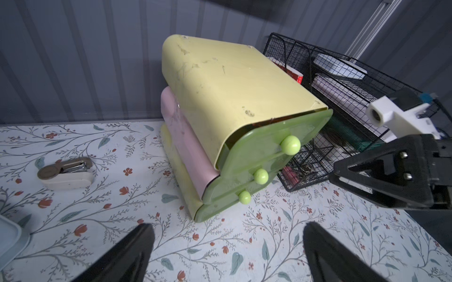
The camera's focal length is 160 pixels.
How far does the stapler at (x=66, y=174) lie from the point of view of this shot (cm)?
about 26.1 cm

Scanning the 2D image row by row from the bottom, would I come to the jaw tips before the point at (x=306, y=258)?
no

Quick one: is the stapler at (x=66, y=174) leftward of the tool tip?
yes

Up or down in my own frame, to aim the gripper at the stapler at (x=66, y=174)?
down

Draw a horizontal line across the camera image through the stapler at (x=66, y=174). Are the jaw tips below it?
yes

